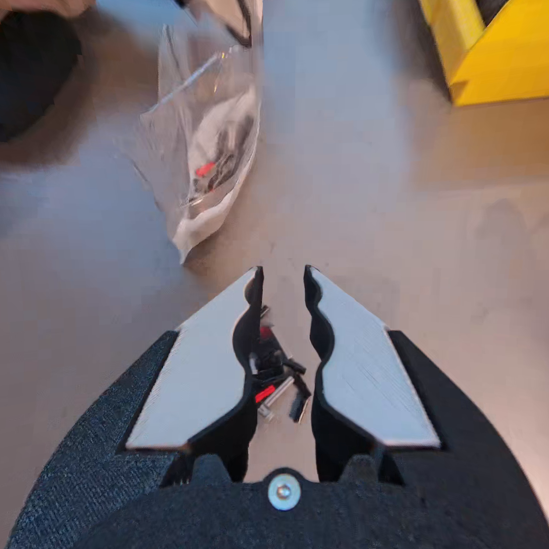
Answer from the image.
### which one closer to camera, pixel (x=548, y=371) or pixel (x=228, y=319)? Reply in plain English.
The nearer one is pixel (x=228, y=319).

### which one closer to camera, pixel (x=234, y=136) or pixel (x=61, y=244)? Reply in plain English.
The nearer one is pixel (x=234, y=136).

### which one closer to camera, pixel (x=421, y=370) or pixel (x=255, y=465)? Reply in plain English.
The nearer one is pixel (x=421, y=370).

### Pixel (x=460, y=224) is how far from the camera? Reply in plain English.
It's 21.3 centimetres away.

